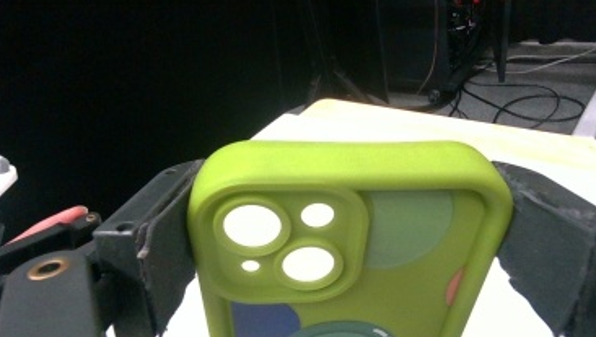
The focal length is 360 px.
### How far does the green phone case seen at (347, 245) lie from the point of view of this shot?
A. 2.0 centimetres B. 8.0 centimetres C. 4.0 centimetres
B

### How long would a straight line from the green phone case seen at (347, 245) to pixel (331, 233) be?
0.5 centimetres

### In terms of distance from the camera, does pixel (331, 233) exceed pixel (219, 75)?
A. Yes B. No
B

